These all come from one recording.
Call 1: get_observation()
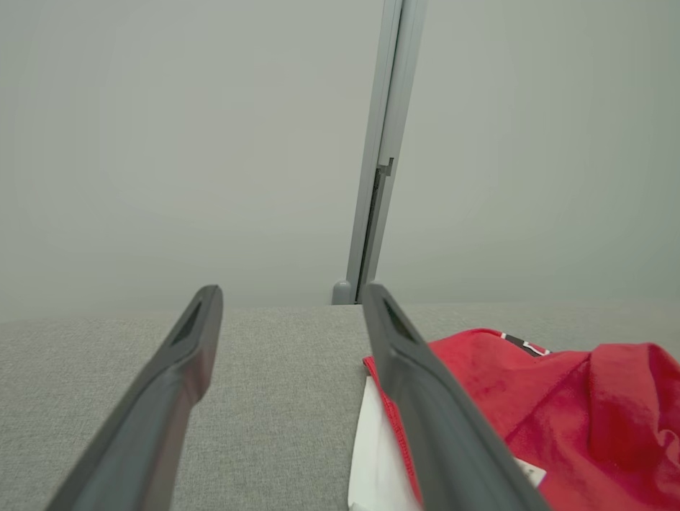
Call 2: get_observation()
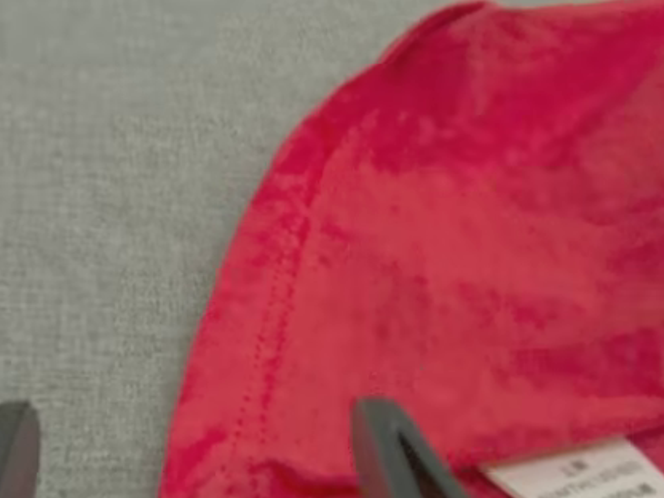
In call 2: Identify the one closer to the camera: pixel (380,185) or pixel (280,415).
Pixel (280,415) is closer.

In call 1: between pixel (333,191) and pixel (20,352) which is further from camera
Looks like pixel (333,191).

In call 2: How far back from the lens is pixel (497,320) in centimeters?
Roughly 16.1cm from the viewpoint.

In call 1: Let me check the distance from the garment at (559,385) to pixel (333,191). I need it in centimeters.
52.5cm

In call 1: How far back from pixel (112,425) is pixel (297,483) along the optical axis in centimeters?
Pixel (297,483) is farther by 15.4cm.

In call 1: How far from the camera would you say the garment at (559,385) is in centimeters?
It's 25.0cm away.

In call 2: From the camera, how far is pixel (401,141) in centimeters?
Depth: 19.8cm.

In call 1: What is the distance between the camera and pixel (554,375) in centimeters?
About 25.0cm from the camera.

